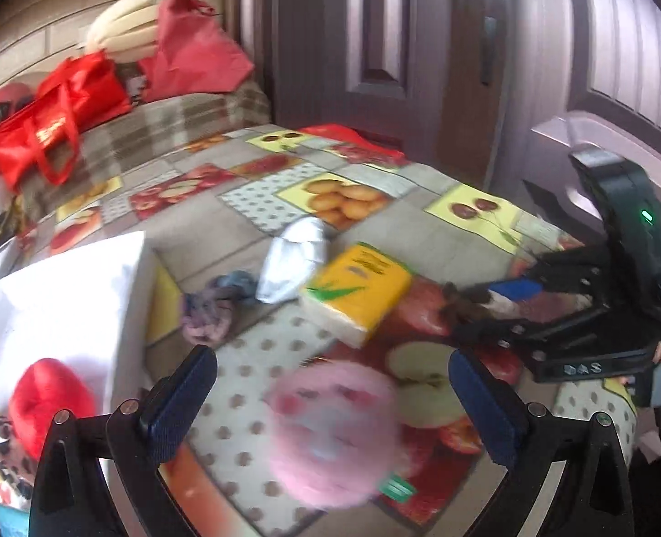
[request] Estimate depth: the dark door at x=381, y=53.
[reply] roughly 22.7 in
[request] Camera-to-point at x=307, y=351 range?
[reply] roughly 6.8 in
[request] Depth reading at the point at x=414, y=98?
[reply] roughly 23.3 in
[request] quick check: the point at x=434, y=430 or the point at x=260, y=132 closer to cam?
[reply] the point at x=434, y=430
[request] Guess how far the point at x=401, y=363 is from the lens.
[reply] roughly 6.5 in
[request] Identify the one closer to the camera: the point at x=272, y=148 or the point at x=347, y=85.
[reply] the point at x=272, y=148
